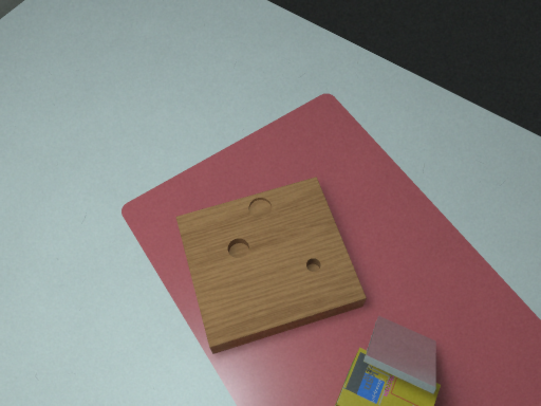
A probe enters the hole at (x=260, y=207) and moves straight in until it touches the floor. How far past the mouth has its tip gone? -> 0.5 cm.
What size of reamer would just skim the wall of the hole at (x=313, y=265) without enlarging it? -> 1.4 cm.
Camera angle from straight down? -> 28 deg.
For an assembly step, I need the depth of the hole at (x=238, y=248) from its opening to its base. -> 1.2 cm.
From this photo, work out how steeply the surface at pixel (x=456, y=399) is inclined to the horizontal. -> 0 deg.
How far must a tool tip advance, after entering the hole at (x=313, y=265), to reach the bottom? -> 1.4 cm.
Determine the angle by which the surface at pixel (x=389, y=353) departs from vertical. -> 38 deg.
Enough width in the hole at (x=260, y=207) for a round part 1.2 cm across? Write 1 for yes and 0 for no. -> 1
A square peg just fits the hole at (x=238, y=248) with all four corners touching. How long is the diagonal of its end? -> 2.1 cm.
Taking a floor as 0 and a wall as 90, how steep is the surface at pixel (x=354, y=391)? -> 0 deg.
